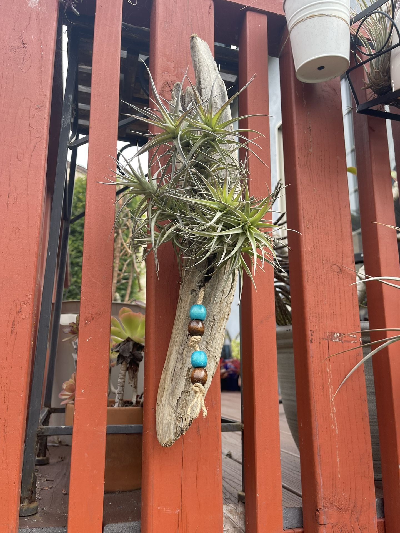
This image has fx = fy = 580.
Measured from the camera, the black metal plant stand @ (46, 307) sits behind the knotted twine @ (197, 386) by 15.9 centimetres.
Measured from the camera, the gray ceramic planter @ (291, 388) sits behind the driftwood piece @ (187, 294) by 30.8 centimetres.
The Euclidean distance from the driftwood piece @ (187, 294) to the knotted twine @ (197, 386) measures 11.5 centimetres.
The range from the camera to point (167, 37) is 77.4 centimetres.
